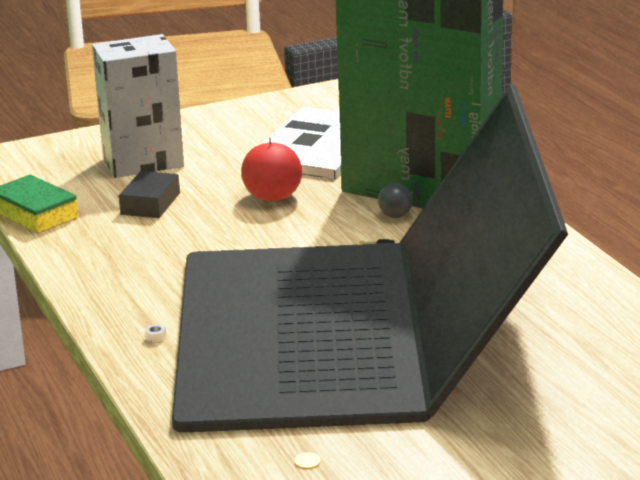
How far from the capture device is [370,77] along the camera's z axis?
6.502 feet

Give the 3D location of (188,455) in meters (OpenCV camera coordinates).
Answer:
(-0.119, 0.194, 1.571)

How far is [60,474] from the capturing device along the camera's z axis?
121.10 inches

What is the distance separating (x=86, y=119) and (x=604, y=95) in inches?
67.94

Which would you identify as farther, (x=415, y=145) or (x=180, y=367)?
(x=415, y=145)

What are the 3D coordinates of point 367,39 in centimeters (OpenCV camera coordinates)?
(5.4, -22.6, 196.3)

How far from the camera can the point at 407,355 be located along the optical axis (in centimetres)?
169.4

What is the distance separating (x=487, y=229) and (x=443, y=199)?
17.0cm

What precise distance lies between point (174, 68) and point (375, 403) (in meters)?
0.636

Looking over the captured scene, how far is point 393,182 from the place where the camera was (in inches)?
79.71

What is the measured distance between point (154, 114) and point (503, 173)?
21.61 inches

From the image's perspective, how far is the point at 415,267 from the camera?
1825mm

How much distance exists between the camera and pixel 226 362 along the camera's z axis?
1.694 m

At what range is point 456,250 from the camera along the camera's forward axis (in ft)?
5.699

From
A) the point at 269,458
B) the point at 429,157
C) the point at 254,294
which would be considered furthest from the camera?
the point at 429,157

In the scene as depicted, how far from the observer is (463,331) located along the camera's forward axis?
1613mm

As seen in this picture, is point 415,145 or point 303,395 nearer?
point 303,395

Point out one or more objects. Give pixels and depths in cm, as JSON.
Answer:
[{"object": "box", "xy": [138, 105], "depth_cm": 209.6}, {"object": "sponge", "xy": [37, 203], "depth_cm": 199.8}]
